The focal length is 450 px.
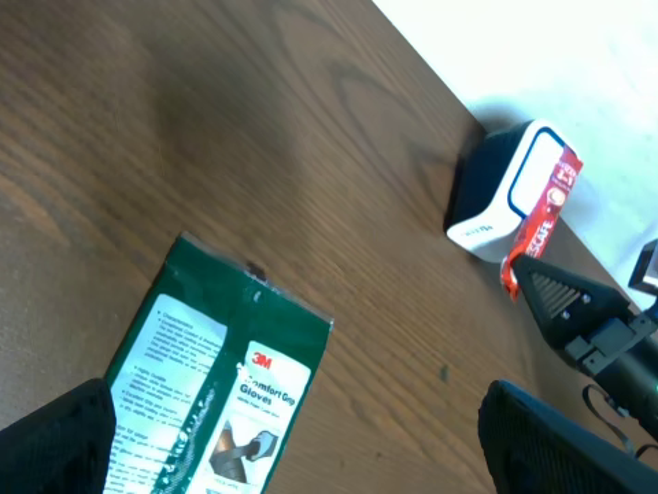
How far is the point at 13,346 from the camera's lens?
23.0 cm

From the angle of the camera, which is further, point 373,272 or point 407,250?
point 407,250

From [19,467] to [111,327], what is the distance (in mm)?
219

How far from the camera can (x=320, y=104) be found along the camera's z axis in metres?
0.38

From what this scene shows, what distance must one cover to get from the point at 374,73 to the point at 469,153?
14.7cm

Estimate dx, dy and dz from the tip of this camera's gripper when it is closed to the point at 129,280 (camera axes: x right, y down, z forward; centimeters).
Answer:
(-11.8, -1.3, 17.8)

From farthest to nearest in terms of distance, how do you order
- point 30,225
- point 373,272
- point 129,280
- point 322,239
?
point 373,272 → point 322,239 → point 129,280 → point 30,225

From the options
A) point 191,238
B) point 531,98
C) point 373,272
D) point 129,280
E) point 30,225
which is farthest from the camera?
point 531,98

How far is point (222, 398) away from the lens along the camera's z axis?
0.28 meters

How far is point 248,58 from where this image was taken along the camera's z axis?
0.35 metres

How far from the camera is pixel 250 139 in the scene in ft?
1.11

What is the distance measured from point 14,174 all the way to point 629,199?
0.60 meters

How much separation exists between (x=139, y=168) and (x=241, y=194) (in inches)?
2.97

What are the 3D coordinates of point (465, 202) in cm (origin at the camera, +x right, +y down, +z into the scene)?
(13.3, -4.4, 45.1)

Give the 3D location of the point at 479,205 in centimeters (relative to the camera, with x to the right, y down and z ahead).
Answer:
(14.0, -3.9, 42.9)

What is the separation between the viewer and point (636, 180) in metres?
0.51

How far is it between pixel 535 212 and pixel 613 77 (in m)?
0.14

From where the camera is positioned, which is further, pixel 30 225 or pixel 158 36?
pixel 158 36

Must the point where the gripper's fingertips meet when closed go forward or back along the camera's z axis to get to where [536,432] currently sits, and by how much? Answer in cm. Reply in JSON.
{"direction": "back", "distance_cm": 1.7}

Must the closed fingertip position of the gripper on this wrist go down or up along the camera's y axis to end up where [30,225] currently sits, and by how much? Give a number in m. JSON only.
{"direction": "up", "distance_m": 0.046}

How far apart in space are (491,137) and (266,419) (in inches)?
13.74

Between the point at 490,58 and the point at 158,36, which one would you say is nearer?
the point at 158,36

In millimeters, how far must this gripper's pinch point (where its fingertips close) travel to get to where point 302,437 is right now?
263

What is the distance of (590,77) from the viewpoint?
1.407 feet

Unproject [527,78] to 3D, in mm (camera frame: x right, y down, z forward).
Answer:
(194, -166, 454)

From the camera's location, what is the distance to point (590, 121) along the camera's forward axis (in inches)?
18.42

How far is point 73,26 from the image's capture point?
0.884 ft
